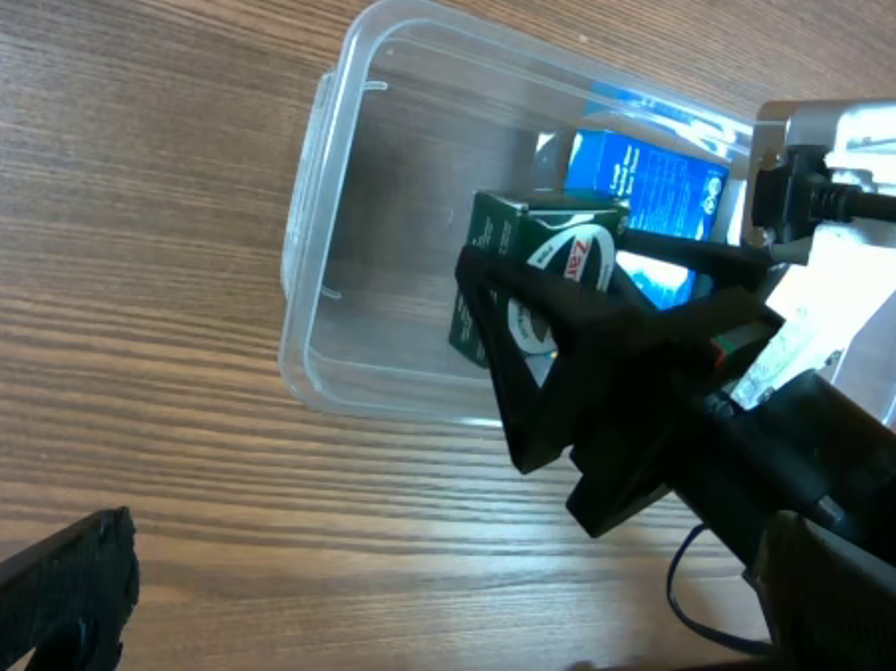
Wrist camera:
Suppose the photo fades out column by column, beginning on the right. Is the blue box @ 622,167 gone before the middle of the picture?
1. yes
2. no
Answer: 1. yes
To protect a centred gripper from the blue box @ 622,167, on which side should a bumper pad go, right or left?
1. left
2. right
Answer: 2. right
